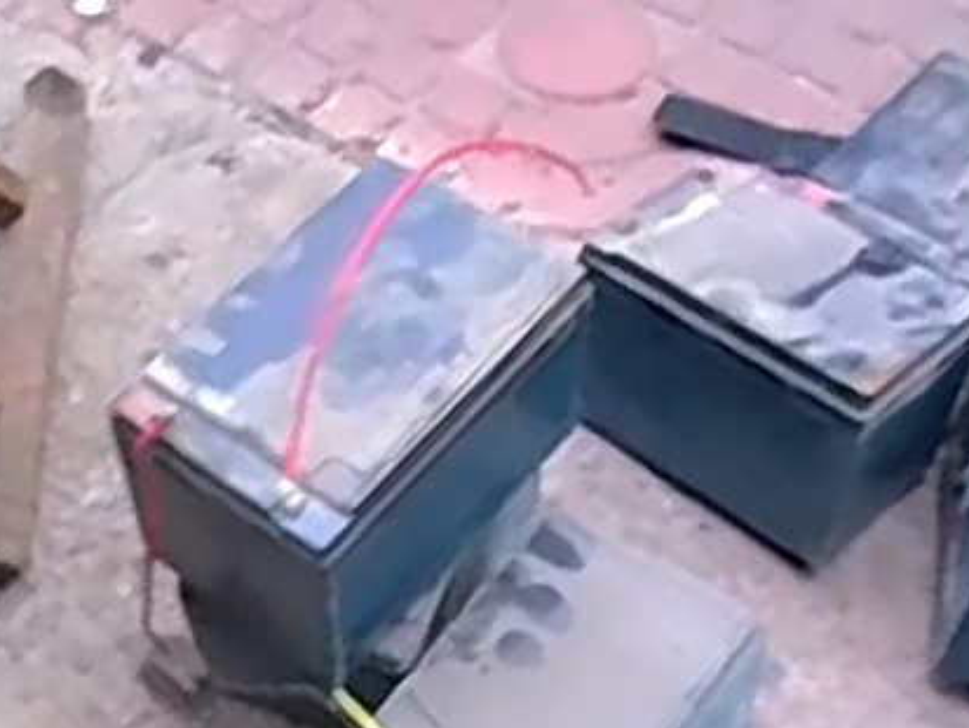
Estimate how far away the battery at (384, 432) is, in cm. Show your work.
Opposite edges: (536, 236), (219, 680)
Physical size ~ 20.0 cm
Size in the image = sqrt((536 - 219)**2 + (680 - 236)**2) = 546 px
Focal length ~ 1730 px
Depth = focal length * physical size / size in the image = 1730 * 20.0 / 546 = 63.4 cm
